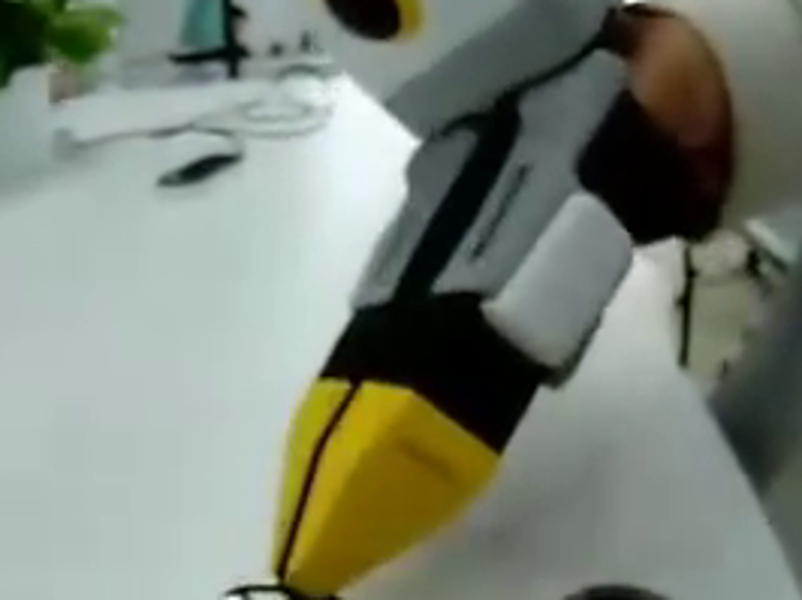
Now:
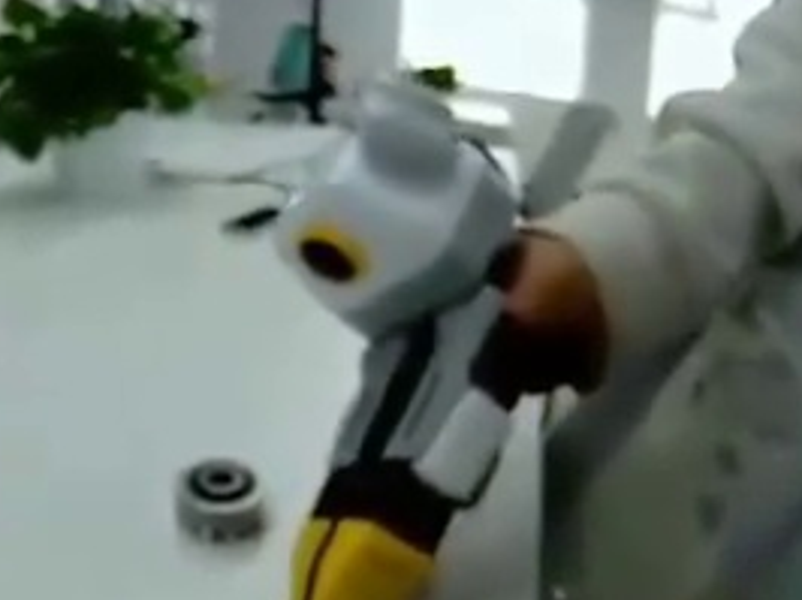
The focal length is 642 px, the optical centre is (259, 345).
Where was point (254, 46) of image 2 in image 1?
[159, 18]
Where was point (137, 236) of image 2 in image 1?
[50, 211]
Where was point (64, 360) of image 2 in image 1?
out of view
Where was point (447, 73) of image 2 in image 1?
hidden
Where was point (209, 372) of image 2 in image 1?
[181, 389]
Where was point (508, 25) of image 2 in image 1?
out of view
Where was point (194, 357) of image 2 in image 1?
[152, 366]
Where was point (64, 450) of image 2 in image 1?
out of view
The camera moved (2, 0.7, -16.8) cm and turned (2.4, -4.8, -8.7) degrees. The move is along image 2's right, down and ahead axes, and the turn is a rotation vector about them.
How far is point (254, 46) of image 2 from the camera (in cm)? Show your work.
In image 1: (159, 18)
Lens distortion: too large to triangulate
Depth ≈ 514.1 cm
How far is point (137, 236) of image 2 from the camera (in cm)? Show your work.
In image 1: (50, 211)
Lens distortion: too large to triangulate
Depth ≈ 71.9 cm
